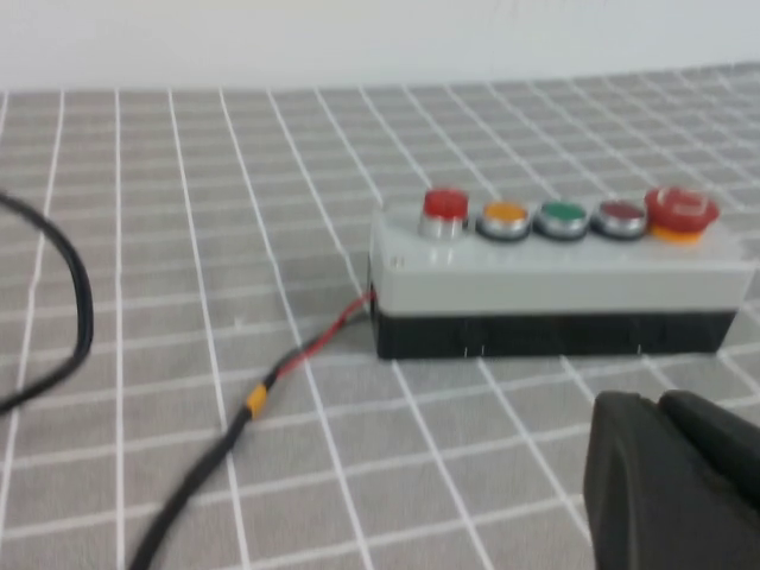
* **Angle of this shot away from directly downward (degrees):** 55
